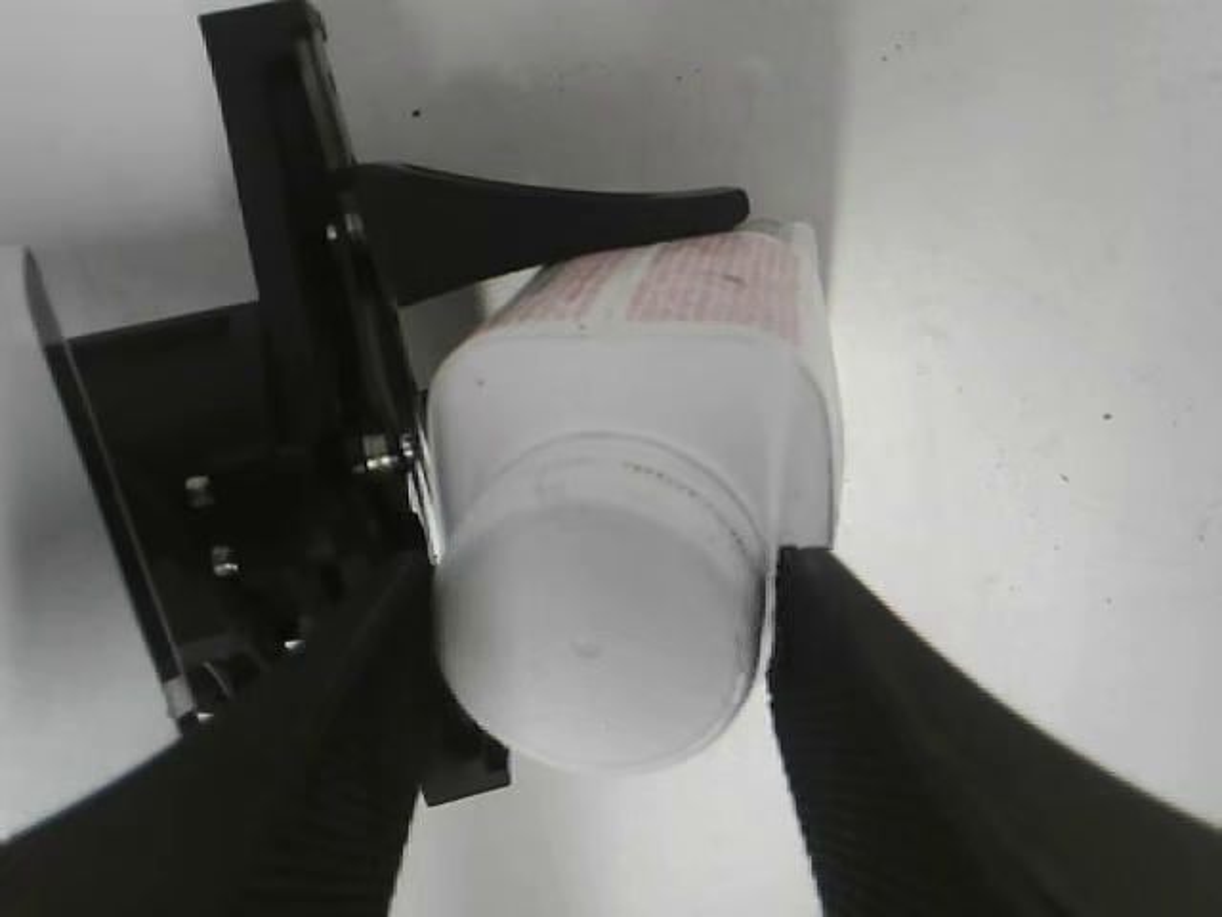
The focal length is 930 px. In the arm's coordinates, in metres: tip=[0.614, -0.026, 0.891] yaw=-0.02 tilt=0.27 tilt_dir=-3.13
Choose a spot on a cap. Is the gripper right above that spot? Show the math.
Cap: at (594, 650)
Going straight down, the gripper lands at: (606, 620)
Gap right in the picture: about 0.003 m
Gap up in the picture: about 0.009 m (measured in the arm's xy plane; from this camera angle, the point appears below the landing spot)
Picture right, in the arm's axes = (cos(yaw), sin(yaw)) = (cos(-0.02), sin(-0.02)) = (1.000, -0.020)
Picture up, in the arm's axes = (-sin(yaw), cos(yaw)) = (0.020, 1.000)
Move = gap right * picture right + gap up * picture up = 0.003 * (1.000, -0.020) + 0.009 * (0.020, 1.000) = (0.003, 0.009) m
Goal = tip + move = (0.614, -0.026) + (0.003, 0.009) = (0.617, -0.017) m
Length of the move = sqrt(0.003^2 + 0.009^2) = 0.009 m
Lined up (within 0.02 m)? 0.009 < 0.02, so yes
